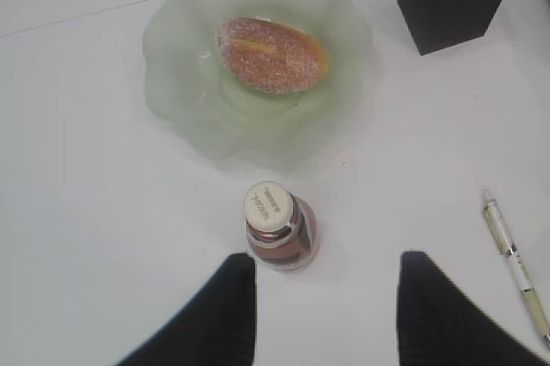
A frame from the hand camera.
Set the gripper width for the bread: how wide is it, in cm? 6.3 cm
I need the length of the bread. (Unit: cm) 10.8 cm
